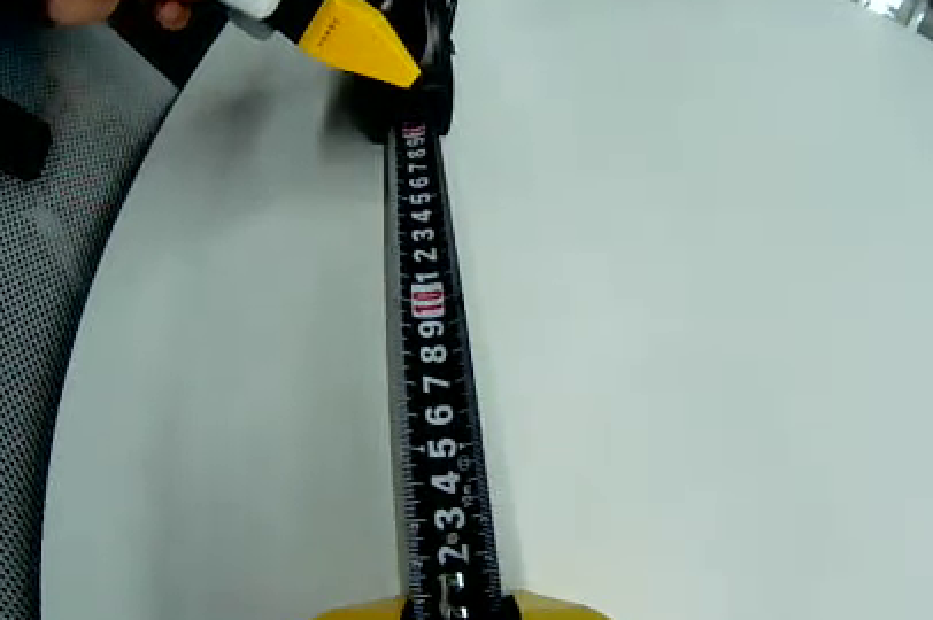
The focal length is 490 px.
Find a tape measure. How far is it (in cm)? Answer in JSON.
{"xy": [444, 510], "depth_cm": 12.4}
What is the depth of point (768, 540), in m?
0.126
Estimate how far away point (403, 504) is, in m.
0.125
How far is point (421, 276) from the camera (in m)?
0.151
